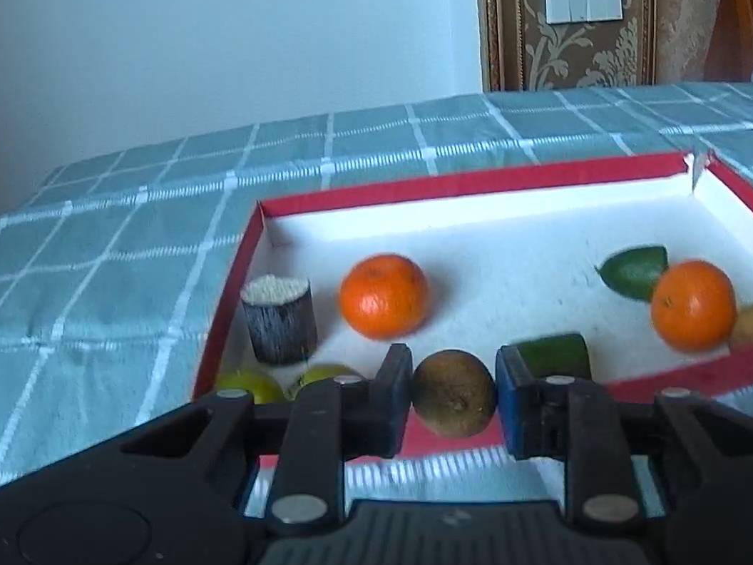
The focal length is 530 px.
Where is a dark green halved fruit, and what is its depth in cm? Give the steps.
Position in the image: (632, 272)
Opposite edges: (619, 294), (644, 246)
Size in pixels = √((644 - 619)² + (294 - 246)²) = 54 px
Actual size ≈ 2.9 cm
Distance = focal length × actual size / size in pixels = 530 × 2.9 / 54 = 28.5 cm
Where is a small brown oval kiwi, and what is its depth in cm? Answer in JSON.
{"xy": [453, 388], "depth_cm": 13.4}
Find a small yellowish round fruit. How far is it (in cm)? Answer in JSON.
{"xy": [267, 385], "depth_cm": 19.5}
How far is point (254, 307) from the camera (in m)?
0.23
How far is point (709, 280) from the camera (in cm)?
22.6
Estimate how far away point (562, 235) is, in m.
0.34
